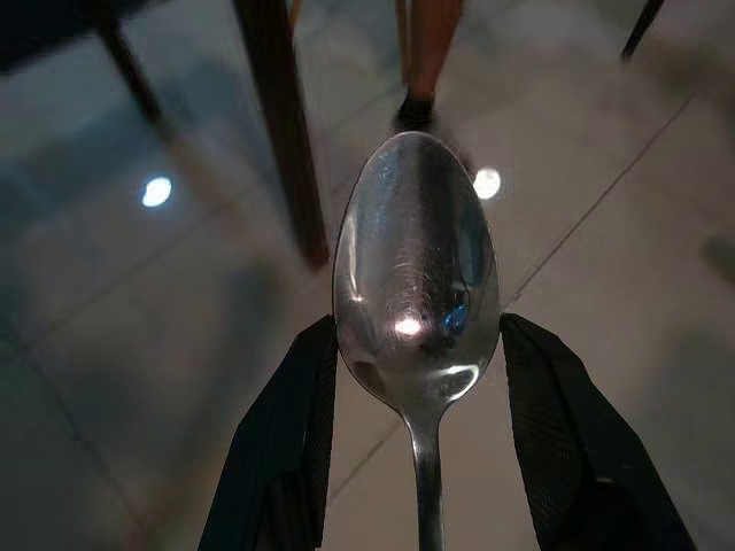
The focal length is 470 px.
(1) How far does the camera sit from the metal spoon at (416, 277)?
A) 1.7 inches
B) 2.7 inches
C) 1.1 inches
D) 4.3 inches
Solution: D
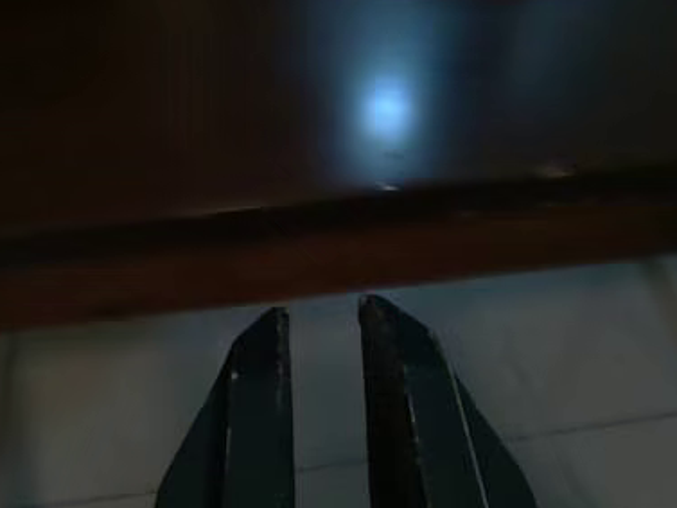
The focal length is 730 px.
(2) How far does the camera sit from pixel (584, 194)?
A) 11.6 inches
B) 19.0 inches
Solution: A
